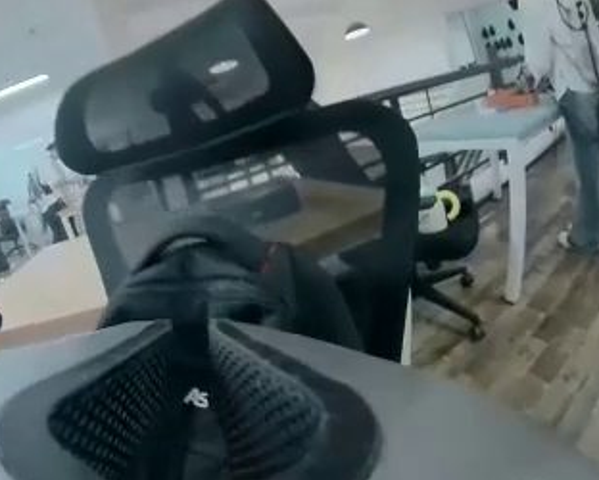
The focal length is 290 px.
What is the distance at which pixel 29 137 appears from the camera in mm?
3659

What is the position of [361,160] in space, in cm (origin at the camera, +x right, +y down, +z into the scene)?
(7.7, -9.2, 35.3)

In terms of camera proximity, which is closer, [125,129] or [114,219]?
[125,129]

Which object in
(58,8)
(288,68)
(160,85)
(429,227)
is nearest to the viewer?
(288,68)

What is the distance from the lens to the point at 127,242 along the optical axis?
442 mm

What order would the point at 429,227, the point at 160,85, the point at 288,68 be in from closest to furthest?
the point at 288,68, the point at 160,85, the point at 429,227

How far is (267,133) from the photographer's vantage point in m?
0.341

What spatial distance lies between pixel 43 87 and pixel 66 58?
758 mm

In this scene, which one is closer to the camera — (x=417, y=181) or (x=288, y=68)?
(x=288, y=68)

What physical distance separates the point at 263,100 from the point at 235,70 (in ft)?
0.162

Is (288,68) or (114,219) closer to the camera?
(288,68)

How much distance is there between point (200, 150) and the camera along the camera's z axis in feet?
1.130

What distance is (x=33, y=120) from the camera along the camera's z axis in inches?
142.38

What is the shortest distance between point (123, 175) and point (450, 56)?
24.178 ft

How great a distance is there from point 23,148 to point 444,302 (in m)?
6.461

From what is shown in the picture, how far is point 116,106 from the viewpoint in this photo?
12.24 inches

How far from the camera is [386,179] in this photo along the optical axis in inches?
13.86

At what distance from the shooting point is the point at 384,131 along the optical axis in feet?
1.104

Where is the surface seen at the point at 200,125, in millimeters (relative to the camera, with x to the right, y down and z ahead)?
(-113, -137, 318)

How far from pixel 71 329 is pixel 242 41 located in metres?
0.607

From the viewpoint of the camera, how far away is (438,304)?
1409 millimetres

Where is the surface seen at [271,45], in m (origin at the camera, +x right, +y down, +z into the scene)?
(-0.015, -0.184, 0.244)

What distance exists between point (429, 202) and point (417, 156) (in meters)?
0.716
